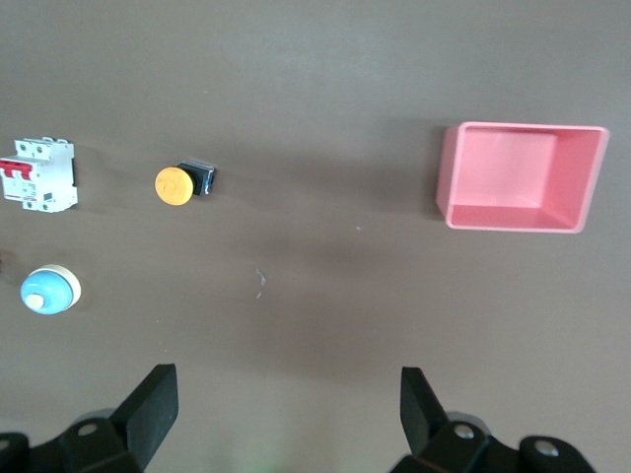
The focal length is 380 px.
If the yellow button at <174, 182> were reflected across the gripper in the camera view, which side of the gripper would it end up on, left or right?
right
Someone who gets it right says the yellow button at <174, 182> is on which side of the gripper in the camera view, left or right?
left
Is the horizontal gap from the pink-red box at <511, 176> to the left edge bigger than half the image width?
yes
